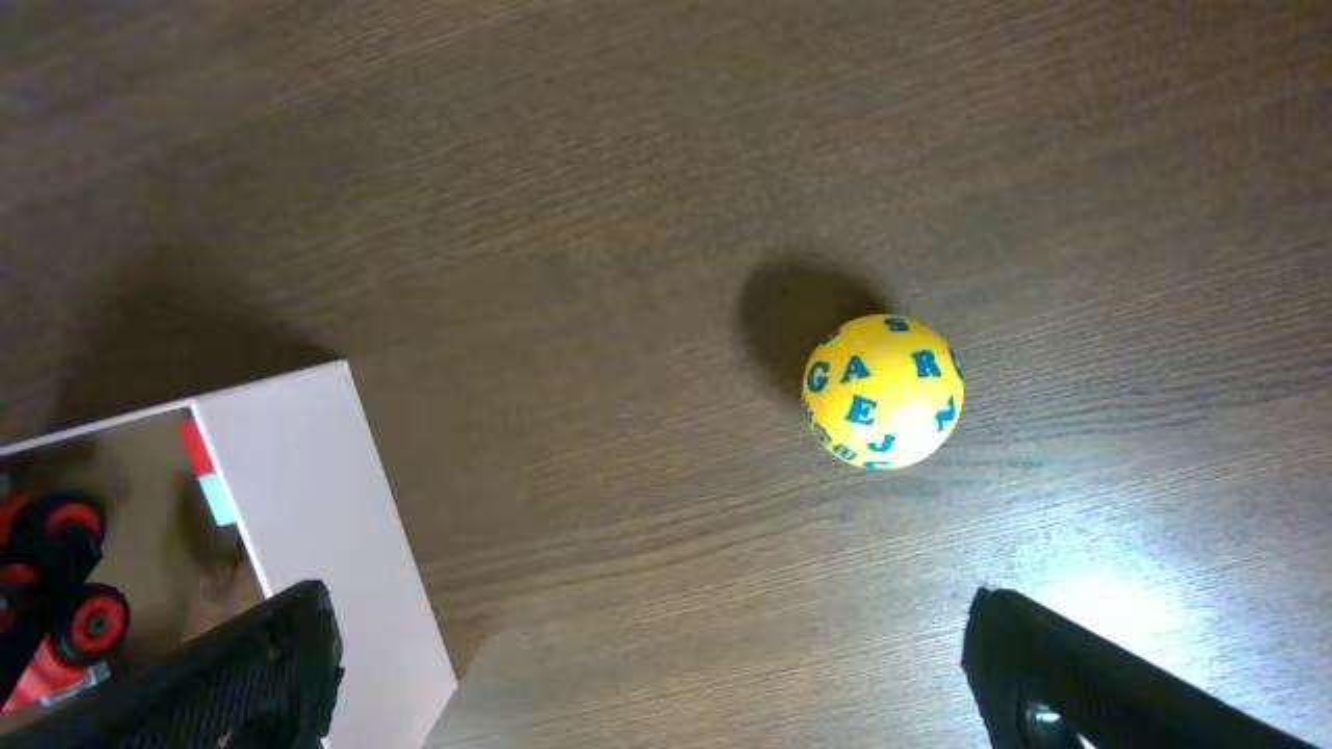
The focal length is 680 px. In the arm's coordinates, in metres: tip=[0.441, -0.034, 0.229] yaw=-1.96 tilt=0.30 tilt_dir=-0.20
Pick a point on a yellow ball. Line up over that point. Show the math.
Yellow ball: at (881, 398)
Going straight down, the gripper lands at: (692, 381)
Offset right in the picture ≈ 0.075 m
Offset up in the picture ≈ 0.003 m
Picture right, in the arm's axes = (cos(yaw), sin(yaw)) = (cos(-1.96), sin(-1.96)) = (-0.379, -0.925)
Picture up, in the arm's axes = (-sin(yaw), cos(yaw)) = (0.925, -0.379)
Move = offset right * picture right + offset up * picture up = 0.075 * (-0.379, -0.925) + 0.003 * (0.925, -0.379) = (-0.026, -0.071) m
Target = tip + move = (0.441, -0.034) + (-0.026, -0.071) = (0.415, -0.105) m
Distance to move = sqrt((-0.026)^2 + (-0.071)^2) = 0.076 m
Already lined up (within 0.02 m)? 0.076 >= 0.02, so no
